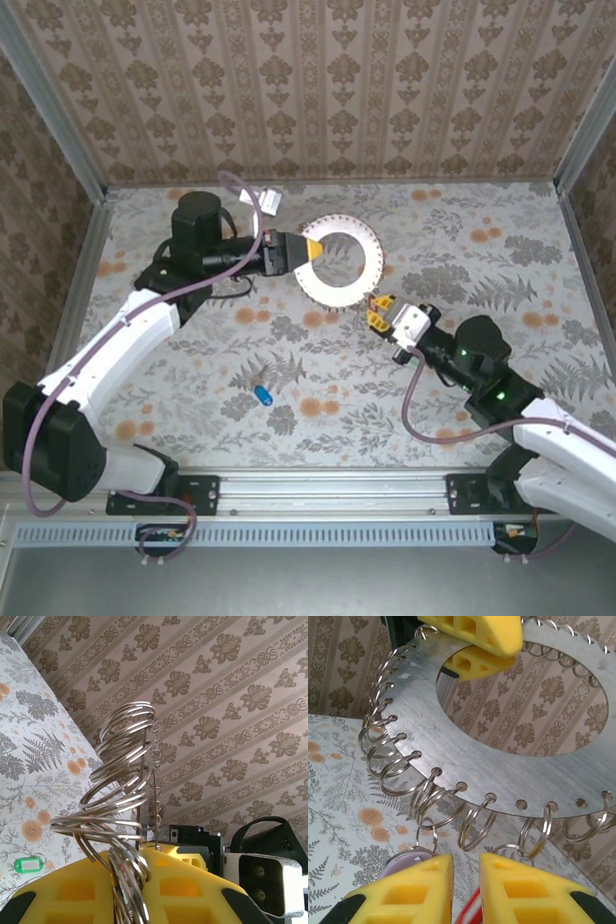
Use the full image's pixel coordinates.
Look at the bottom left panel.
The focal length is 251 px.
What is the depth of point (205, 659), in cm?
61.9
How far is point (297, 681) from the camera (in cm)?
57.6
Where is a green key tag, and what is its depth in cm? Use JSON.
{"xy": [30, 864], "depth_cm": 40.4}
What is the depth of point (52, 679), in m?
0.767
